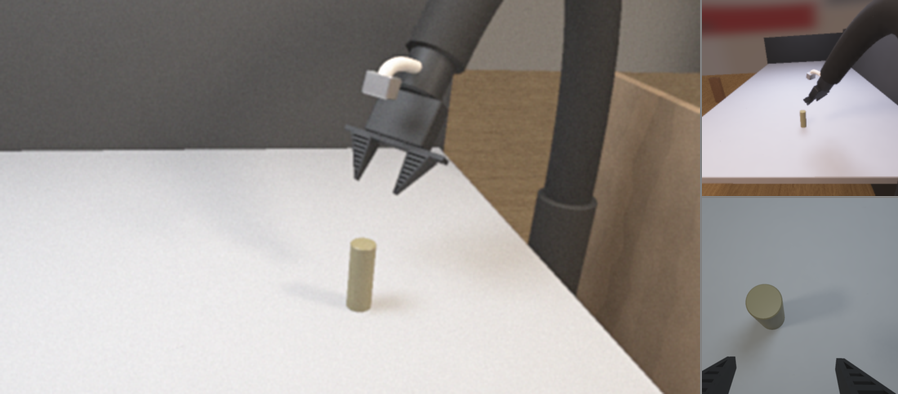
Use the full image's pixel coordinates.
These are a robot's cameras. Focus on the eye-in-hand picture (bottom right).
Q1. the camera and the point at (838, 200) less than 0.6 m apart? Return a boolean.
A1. True

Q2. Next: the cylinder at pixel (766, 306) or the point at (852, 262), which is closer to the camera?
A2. The cylinder at pixel (766, 306)

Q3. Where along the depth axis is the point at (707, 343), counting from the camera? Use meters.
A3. 0.215 m

